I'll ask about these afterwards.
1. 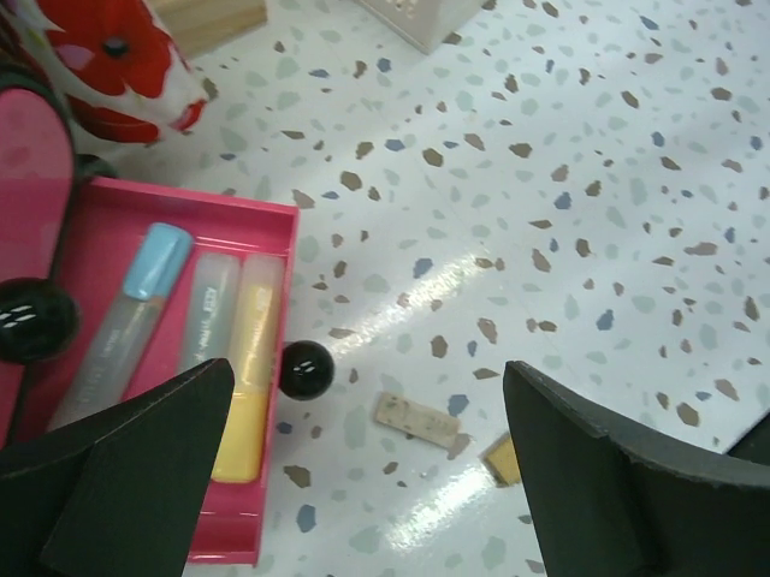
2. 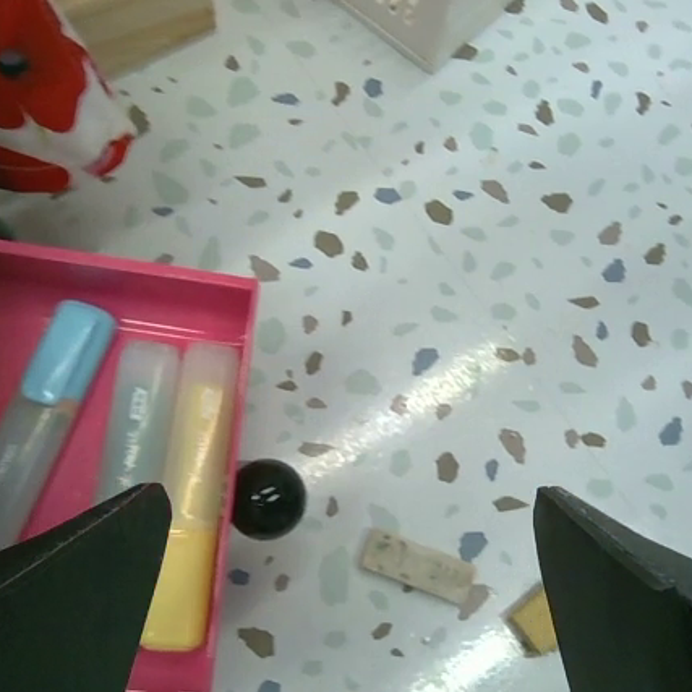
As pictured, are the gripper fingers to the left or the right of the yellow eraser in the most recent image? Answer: left
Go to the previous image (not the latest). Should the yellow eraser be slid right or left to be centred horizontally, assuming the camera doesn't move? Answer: left
